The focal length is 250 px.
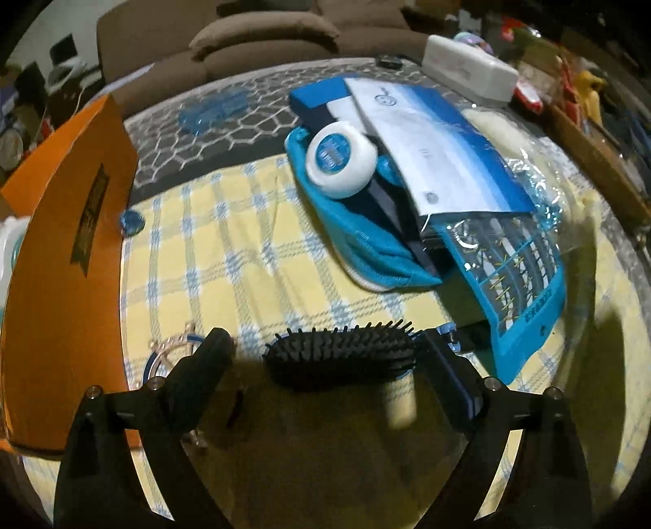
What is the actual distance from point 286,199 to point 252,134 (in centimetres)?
11.5

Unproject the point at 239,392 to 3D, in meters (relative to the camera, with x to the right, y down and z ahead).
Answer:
(-0.042, 0.065, 0.109)

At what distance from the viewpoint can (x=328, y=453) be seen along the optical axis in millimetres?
94

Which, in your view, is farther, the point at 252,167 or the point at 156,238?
the point at 252,167

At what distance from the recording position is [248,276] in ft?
0.465

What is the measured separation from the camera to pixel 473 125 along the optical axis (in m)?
0.173

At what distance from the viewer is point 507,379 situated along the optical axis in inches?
4.10

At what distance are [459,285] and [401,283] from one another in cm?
4.4

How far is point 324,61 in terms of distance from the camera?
1.279ft

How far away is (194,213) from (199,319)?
0.085m

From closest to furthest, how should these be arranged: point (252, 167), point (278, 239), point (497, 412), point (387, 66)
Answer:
1. point (497, 412)
2. point (278, 239)
3. point (252, 167)
4. point (387, 66)

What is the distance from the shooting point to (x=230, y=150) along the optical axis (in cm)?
21.4

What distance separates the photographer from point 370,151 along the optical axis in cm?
12.9

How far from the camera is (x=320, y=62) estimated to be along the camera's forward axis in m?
0.385

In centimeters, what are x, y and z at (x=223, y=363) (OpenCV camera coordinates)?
(-4.4, 4.4, 9.8)

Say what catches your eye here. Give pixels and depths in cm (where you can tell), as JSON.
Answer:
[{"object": "black hairbrush", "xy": [342, 356], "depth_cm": 10.1}, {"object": "blue cap", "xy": [131, 223], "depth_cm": 15.7}, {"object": "orange box", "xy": [69, 261]}]

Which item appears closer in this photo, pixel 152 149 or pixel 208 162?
pixel 208 162

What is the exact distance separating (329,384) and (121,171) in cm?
24.7
